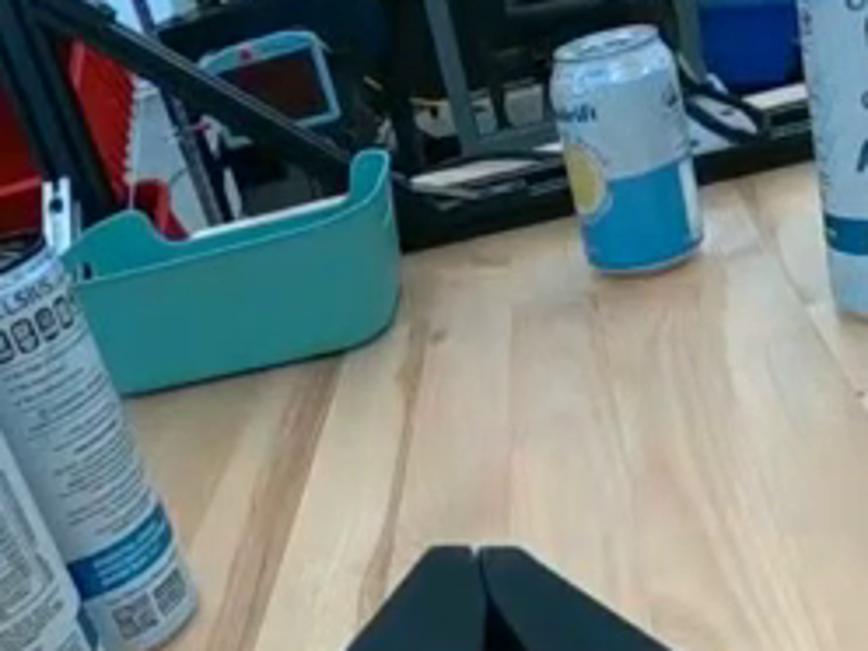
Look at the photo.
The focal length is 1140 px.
Which half of the photo would a careless crop have to discard to lose the part of the blue tray near 250,295, right or left?
left
If this photo were printed on thin paper and viewed from the front, which side would the blue tray near 250,295 be on, right or left?
left
